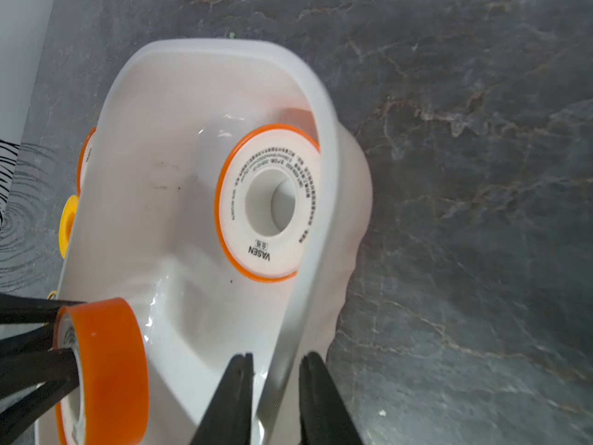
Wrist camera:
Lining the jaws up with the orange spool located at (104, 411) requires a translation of 7.2 centimetres to the left and 4.7 centimetres down.
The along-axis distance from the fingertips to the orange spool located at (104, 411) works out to 1.5 centimetres.
